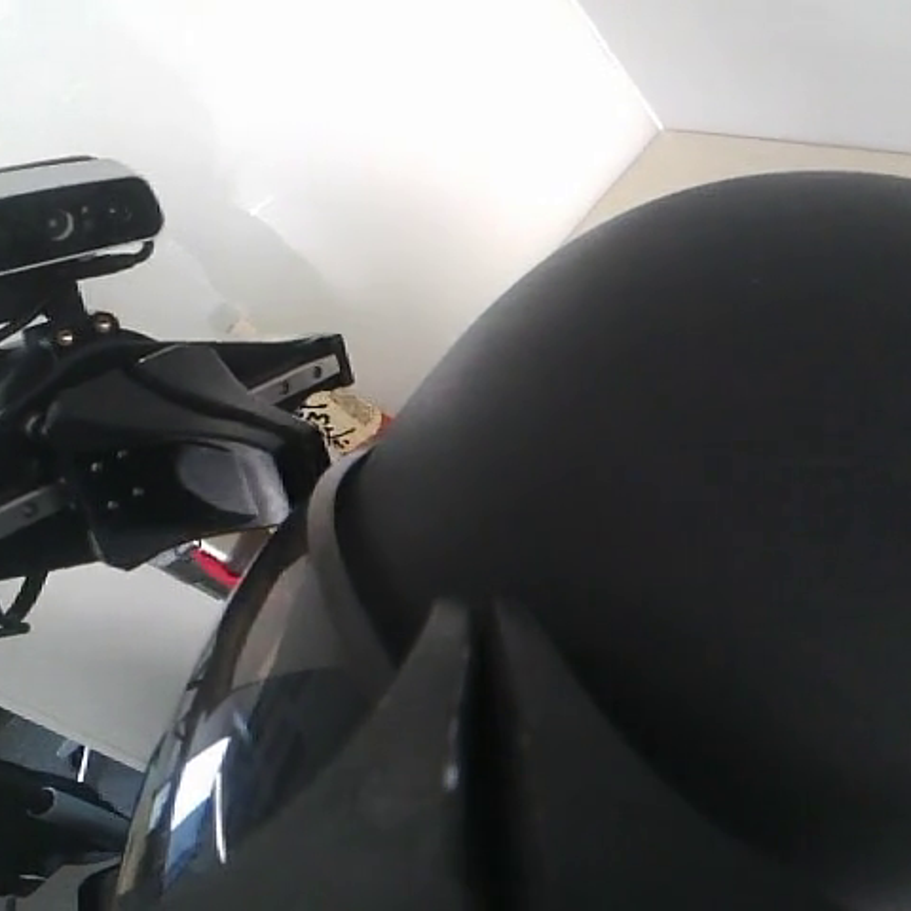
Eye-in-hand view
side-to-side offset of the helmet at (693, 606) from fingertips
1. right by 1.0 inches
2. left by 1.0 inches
1.
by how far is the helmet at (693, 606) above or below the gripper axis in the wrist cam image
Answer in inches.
Up by 0.4 inches
